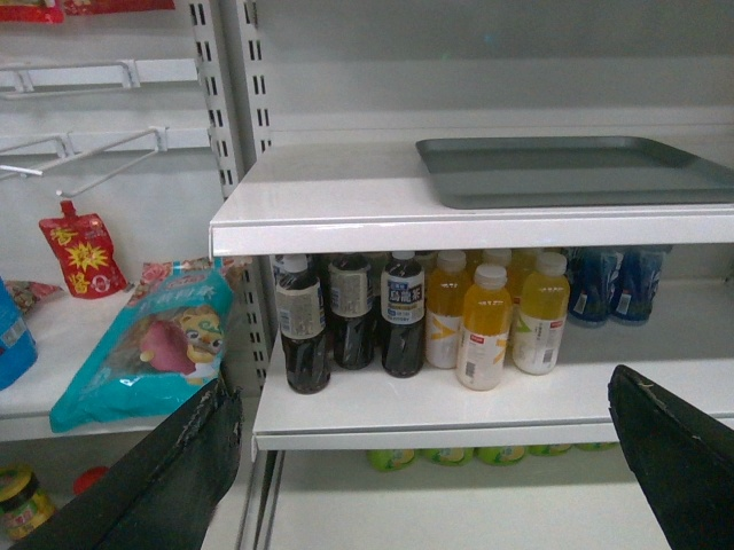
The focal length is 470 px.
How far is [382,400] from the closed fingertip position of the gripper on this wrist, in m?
0.59

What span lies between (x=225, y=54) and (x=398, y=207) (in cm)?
44.5

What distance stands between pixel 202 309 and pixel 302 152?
291 millimetres

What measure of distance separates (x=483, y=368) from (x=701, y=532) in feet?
1.96

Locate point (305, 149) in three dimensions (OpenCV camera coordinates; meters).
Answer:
(-0.112, -0.218, 0.749)

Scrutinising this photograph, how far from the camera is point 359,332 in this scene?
699 mm

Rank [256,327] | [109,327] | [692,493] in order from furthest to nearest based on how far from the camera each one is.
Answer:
[256,327]
[109,327]
[692,493]

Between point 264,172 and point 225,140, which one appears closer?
point 264,172

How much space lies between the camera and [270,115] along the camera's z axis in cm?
75.9

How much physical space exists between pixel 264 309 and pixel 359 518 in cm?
43.1

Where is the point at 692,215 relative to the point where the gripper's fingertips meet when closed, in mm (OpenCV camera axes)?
(324, -93, 378)

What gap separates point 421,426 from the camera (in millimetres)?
632

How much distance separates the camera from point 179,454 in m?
0.08

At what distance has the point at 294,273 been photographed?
0.62 m

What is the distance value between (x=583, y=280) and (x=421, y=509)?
19.30 inches

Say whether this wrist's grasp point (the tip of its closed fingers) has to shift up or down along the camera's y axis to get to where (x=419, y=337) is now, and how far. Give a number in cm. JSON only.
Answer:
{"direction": "down", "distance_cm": 5.8}

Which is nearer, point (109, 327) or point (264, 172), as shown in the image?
point (264, 172)

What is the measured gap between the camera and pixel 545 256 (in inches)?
25.66

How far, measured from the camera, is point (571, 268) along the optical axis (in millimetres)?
812

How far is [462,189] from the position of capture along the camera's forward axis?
1.739ft

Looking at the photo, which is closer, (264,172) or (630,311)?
(264,172)

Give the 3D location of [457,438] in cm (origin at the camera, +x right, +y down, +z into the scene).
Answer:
(11.3, 21.3, 63.1)

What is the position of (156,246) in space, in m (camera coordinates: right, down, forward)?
(-0.407, -0.068, 0.861)

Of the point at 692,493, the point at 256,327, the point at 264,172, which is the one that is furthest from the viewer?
the point at 256,327

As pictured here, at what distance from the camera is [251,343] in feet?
3.24

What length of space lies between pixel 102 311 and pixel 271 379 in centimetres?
34.4

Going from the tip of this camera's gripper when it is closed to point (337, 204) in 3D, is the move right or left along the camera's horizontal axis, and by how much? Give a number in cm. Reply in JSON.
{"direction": "left", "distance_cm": 5.0}
